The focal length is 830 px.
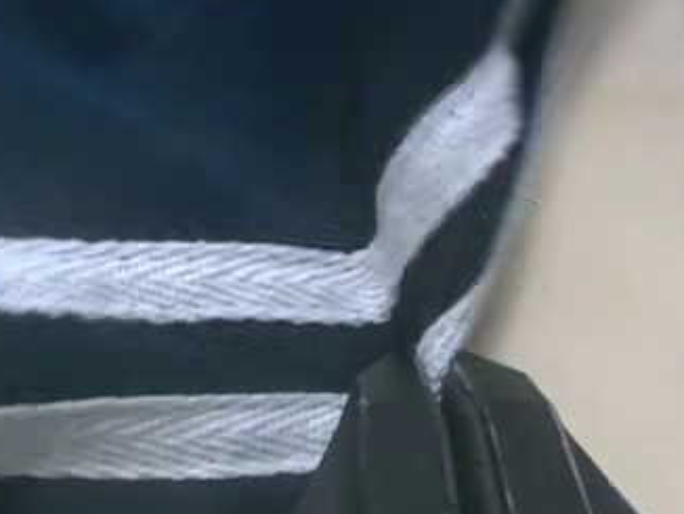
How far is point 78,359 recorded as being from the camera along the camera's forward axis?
3.66 inches

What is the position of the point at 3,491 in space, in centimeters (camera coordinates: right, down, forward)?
(-4.0, 2.8, 9.5)

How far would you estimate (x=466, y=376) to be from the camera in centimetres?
8.4

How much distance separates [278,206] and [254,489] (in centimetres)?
3.6

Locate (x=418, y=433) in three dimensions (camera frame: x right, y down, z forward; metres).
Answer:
(0.007, 0.016, 0.072)

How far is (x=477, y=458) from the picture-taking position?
0.070 meters

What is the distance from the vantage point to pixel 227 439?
99mm

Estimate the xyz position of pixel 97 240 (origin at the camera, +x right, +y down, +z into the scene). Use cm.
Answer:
(-2.9, -0.2, 9.9)

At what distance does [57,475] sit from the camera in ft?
0.316

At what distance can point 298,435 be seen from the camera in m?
0.100

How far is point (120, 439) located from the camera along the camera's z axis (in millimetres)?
96

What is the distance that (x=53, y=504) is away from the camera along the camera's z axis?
97 millimetres

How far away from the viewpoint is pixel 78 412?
0.094 m
